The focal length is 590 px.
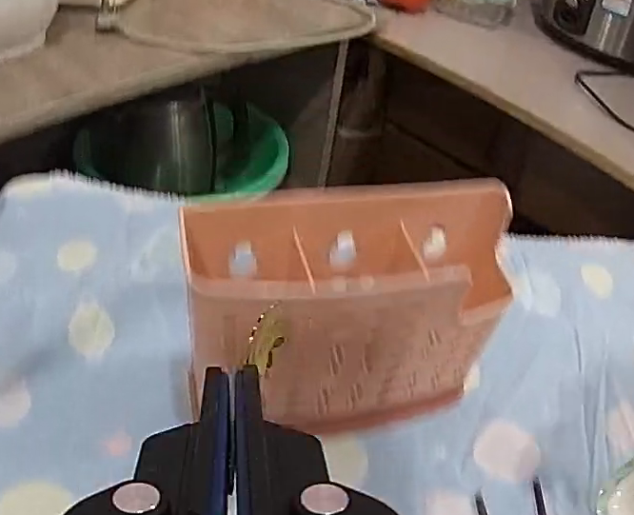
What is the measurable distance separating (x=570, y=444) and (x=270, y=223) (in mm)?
264

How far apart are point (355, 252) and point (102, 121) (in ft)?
2.094

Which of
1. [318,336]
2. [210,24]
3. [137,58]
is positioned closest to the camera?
[318,336]

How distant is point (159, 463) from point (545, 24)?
105.4cm

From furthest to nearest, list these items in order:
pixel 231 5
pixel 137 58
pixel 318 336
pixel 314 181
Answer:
pixel 314 181 → pixel 231 5 → pixel 137 58 → pixel 318 336

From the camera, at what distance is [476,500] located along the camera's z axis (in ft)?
1.117

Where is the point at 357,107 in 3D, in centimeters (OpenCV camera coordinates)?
(7.6, -26.6, 102.0)

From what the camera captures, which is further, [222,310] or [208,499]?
[222,310]

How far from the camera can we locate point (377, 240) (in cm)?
34.4

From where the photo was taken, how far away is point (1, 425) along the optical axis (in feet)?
1.060

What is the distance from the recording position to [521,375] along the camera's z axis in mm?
414

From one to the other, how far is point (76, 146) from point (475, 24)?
68.4 centimetres

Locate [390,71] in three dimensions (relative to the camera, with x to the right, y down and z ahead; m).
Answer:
(0.133, -0.316, 0.970)

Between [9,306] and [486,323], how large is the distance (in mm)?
328

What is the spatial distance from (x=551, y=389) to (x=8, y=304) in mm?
407

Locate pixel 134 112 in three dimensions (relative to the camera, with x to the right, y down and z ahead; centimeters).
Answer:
(-25.7, -20.7, 78.9)

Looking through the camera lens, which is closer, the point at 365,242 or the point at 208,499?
the point at 208,499

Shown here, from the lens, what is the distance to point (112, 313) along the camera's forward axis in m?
0.390

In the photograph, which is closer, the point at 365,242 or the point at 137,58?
the point at 365,242

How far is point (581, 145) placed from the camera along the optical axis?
66.2cm

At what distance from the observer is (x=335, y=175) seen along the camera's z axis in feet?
3.630

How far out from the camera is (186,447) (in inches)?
3.71

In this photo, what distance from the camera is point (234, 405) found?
0.109m
